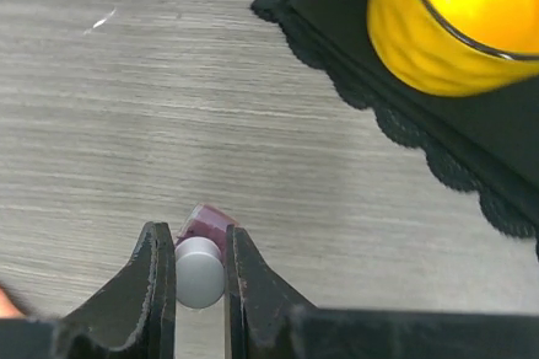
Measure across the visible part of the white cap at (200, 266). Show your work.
Actual size ~ 2.0 cm
Edges: (200, 237), (200, 307)
Apparent size = 307 - 237 = 70 px
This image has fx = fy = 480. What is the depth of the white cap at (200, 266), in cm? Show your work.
Distance from the camera = focal length * actual size / apparent size = 480 * 2.0 / 70 = 13.7 cm
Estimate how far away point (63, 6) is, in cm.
28.1
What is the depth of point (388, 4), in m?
0.203
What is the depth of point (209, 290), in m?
0.141
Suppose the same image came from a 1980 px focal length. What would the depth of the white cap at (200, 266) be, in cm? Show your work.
Distance from the camera = focal length * actual size / apparent size = 1980 * 2.0 / 70 = 56.6 cm
